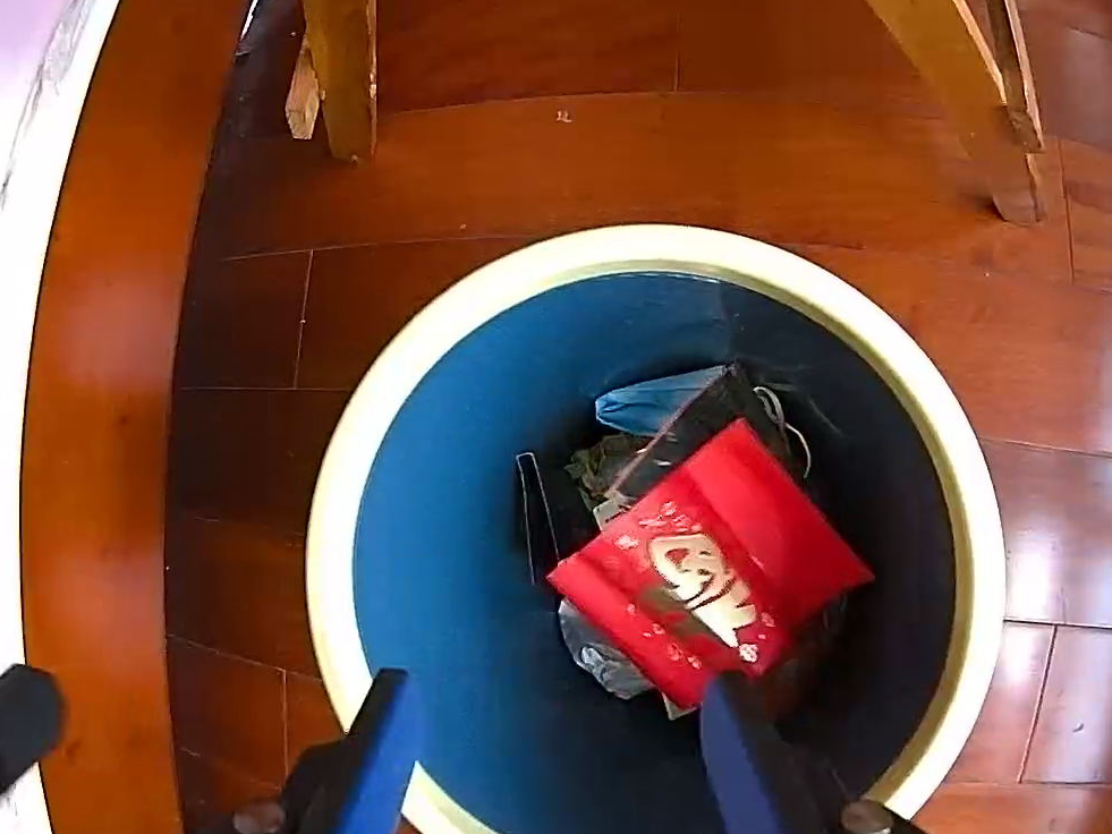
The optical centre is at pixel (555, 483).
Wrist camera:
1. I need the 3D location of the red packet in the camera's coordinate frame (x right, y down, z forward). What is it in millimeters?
[63, 33, 293]
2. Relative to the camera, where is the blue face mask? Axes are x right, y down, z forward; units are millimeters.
[47, -55, 386]
